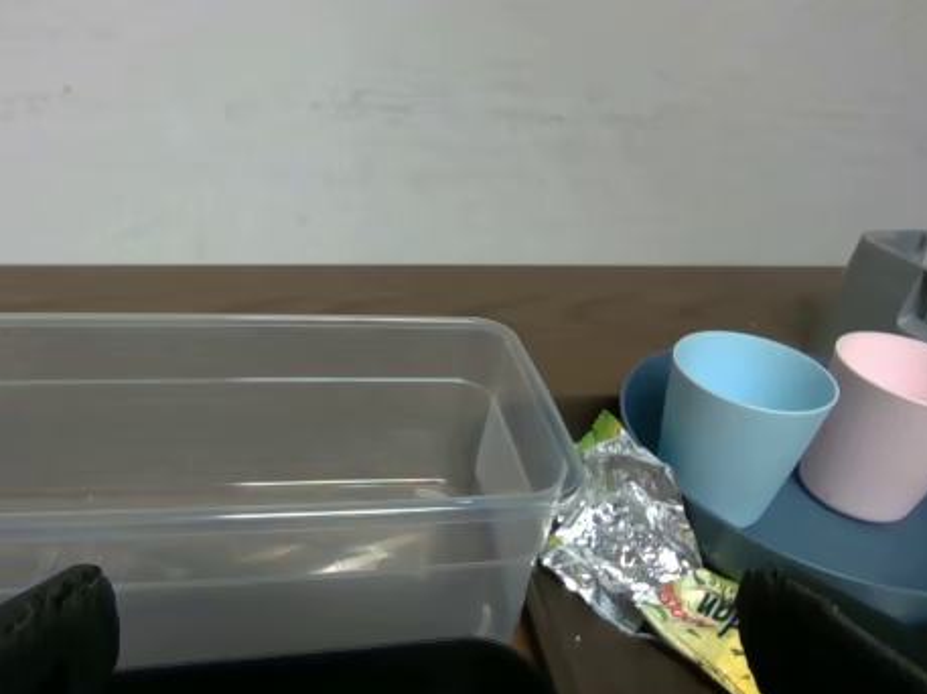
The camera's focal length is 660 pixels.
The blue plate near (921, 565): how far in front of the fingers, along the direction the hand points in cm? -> 17.9 cm along the approach axis.
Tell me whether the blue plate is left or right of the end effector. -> Going by the photo, right.
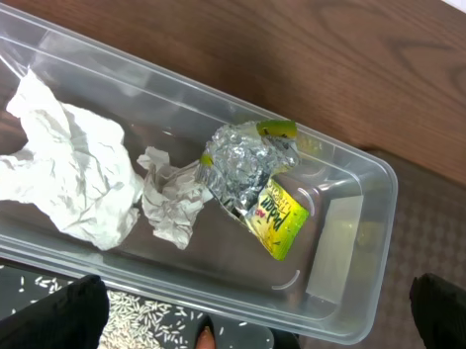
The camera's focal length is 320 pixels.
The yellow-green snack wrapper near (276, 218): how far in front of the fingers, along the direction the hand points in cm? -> 18.0 cm along the approach axis.
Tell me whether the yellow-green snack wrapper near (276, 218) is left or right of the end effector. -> Going by the photo, right.
